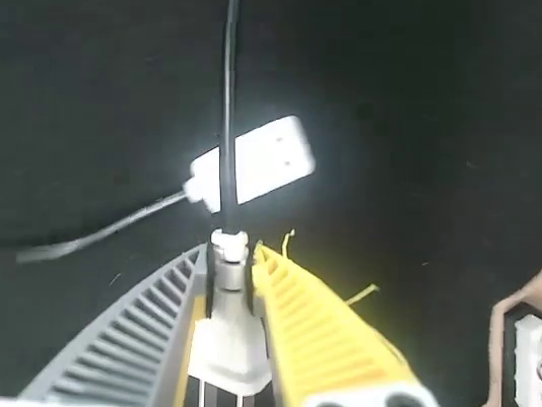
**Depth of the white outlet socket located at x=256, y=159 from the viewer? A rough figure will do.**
0.25 metres.

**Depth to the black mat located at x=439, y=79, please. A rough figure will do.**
0.25 metres.

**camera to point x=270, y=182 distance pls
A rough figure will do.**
0.25 metres.

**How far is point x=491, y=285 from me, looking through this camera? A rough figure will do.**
0.26 metres.

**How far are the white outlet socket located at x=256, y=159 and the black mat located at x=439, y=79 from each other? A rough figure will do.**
0.11 metres.

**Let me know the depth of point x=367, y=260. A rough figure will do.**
0.25 metres.

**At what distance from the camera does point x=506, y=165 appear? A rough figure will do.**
0.25 metres.

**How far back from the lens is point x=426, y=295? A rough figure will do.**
0.26 metres.

